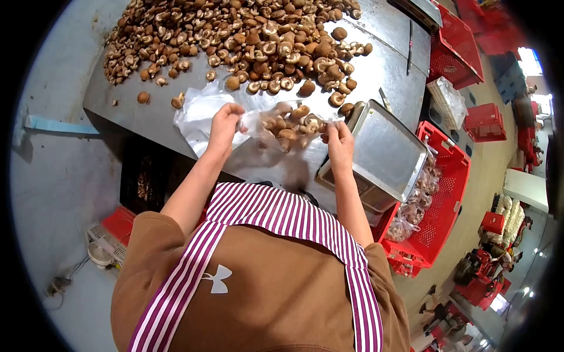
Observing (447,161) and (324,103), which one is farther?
(447,161)

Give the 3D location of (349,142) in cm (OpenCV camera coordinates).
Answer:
(14.4, -7.5, 38.9)

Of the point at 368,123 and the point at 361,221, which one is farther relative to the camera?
the point at 368,123

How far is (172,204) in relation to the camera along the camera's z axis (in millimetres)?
323

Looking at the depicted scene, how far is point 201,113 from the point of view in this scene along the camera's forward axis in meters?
0.52

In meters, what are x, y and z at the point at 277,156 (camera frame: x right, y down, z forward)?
(-0.029, -0.067, 0.619)

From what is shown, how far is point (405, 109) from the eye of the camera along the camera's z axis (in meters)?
0.61

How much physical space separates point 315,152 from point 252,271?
49.3cm

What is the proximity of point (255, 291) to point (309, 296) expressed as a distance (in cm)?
6.1

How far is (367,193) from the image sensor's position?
1.975ft

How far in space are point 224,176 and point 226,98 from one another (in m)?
0.26

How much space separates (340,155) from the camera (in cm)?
38.1

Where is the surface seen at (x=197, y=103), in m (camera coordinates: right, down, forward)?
(-0.299, -0.245, 0.522)

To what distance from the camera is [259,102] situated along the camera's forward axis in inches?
22.81

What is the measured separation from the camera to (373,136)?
1.695 ft

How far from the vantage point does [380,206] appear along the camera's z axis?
632 mm

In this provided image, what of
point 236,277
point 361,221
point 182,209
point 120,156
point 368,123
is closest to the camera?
point 236,277

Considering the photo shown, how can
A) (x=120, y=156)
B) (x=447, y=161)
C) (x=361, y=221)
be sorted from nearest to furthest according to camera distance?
1. (x=361, y=221)
2. (x=447, y=161)
3. (x=120, y=156)

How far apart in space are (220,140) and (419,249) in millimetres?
1028

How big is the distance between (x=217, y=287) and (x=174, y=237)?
15.1 centimetres

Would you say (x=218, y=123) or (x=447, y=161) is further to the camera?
(x=447, y=161)

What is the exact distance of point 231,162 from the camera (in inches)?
23.70

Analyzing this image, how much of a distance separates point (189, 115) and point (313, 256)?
0.56 metres
